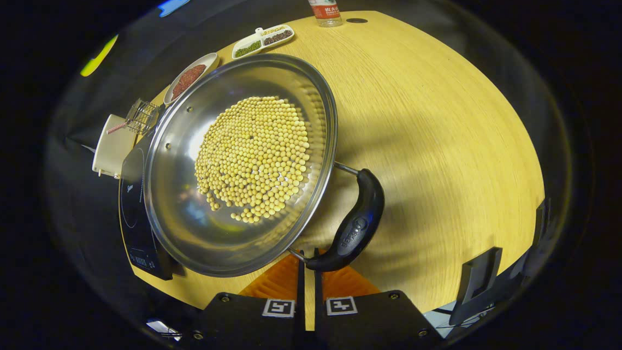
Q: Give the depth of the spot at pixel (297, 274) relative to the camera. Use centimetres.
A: 9.7 cm
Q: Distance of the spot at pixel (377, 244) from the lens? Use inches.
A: 5.4 in
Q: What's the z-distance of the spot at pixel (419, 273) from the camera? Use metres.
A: 0.115 m
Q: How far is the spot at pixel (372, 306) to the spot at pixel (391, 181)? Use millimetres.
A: 121 mm
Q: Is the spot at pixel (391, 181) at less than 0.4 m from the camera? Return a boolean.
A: true
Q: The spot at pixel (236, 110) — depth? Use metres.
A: 0.217 m
